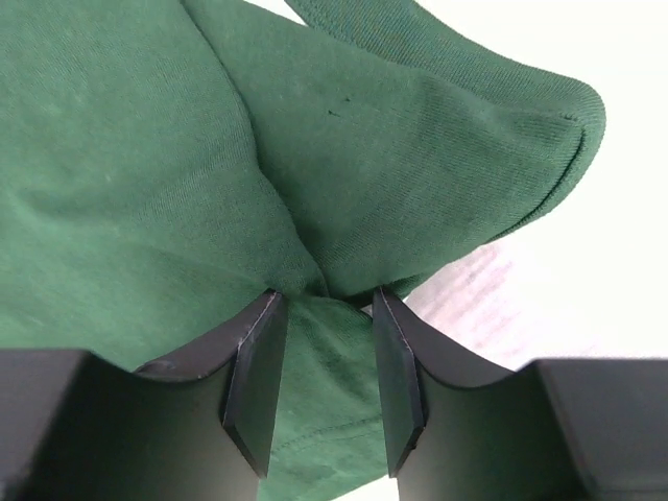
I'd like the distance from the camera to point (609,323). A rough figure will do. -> Relative to the camera, point (609,323) sits at a depth of 14 cm.
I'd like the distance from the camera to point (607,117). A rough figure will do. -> Relative to the camera, point (607,117) sits at a depth of 13 cm.
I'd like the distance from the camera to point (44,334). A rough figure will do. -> Relative to the camera, point (44,334) sits at a depth of 18 cm.
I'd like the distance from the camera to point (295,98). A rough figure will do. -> Relative to the camera, point (295,98) sits at a depth of 13 cm.
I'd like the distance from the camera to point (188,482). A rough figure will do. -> Relative to the camera, point (188,482) sits at a depth of 6 cm.
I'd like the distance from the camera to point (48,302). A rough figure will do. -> Relative to the camera, point (48,302) sits at a depth of 17 cm.
